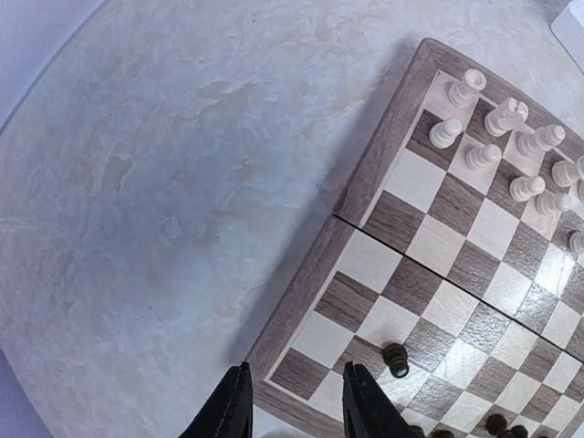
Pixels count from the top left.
> I'd like to know the distance between point x=417, y=254 and point x=201, y=91. Answer in centimeters.
20.1
> Tell me the distance from the viewpoint to point x=526, y=390. Answer in centimeters.
16.9
> does the camera sit more than 40 centimetres from point x=450, y=75
Write 1 for yes and 0 for no.
0
> need distance point x=526, y=390 to point x=500, y=115
Answer in centimeters.
19.3
> Point x=201, y=91 is it farther from camera than point x=500, y=115? Write 1 for yes and 0 for no.
1
